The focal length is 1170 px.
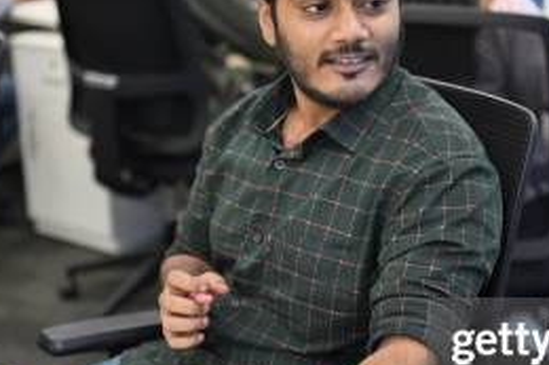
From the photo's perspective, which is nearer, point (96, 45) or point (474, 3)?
point (474, 3)

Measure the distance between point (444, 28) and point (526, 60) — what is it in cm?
16

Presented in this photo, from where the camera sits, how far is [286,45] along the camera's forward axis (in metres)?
1.42

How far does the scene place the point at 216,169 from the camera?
4.87 ft

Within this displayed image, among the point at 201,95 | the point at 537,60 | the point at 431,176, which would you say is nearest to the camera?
the point at 431,176

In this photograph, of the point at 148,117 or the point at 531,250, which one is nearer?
the point at 531,250

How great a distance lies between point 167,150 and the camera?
2878mm

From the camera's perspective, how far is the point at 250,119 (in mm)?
1476

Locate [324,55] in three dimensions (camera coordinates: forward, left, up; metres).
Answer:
(1.38, -0.06, 0.15)

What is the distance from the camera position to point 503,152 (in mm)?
1384

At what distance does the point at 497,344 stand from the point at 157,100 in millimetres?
1701

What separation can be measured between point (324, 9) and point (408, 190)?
0.83 ft

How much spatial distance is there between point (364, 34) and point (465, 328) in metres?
0.36

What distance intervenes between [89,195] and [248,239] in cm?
212

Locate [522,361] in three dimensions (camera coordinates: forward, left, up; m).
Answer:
(1.26, -0.27, -0.19)

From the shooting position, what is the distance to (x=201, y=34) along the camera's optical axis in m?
3.00

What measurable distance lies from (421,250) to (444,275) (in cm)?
4

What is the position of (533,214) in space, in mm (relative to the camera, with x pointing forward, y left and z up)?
(2185, -485, -59)

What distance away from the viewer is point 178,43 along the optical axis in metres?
2.73

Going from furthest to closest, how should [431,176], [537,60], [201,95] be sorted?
[201,95] > [537,60] > [431,176]

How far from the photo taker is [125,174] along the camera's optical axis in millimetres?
2921

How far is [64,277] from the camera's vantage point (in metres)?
3.35

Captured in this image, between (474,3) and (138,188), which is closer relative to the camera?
(474,3)
